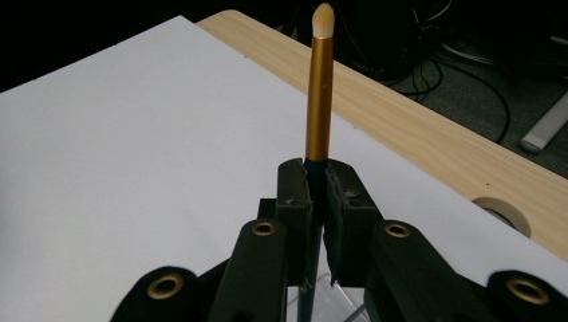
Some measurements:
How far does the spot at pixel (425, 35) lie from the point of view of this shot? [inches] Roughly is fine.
approx. 54 inches
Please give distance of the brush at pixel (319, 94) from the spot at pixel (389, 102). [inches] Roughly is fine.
approx. 12 inches
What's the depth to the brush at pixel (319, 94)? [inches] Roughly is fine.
approx. 4 inches
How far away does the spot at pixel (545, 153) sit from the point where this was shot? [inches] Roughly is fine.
approx. 43 inches
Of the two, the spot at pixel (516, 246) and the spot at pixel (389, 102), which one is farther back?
the spot at pixel (389, 102)
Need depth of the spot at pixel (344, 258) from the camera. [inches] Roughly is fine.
approx. 3 inches
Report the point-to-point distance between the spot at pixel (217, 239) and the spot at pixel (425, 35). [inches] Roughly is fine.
approx. 59 inches
